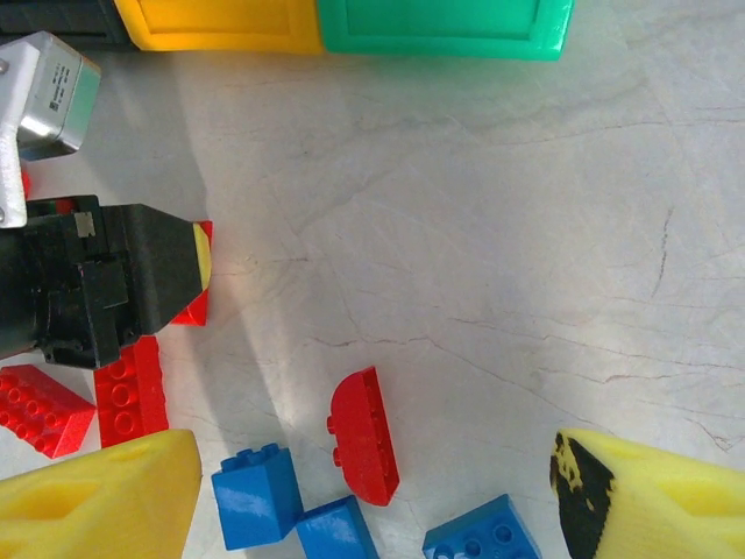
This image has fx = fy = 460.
**Is the blue brick at pixel (257, 494) out of reach for the gripper fingertips if they can only go 40 centimetres in a straight line?**
no

**Is the yellow bin at pixel (272, 26) within reach for the gripper fingertips if they can only go 50 centimetres in a straight line?**
yes

**To get to the yellow bin at pixel (272, 26), what vertical direction in the photo does the red lego at pixel (363, 453) need to move in?**
up

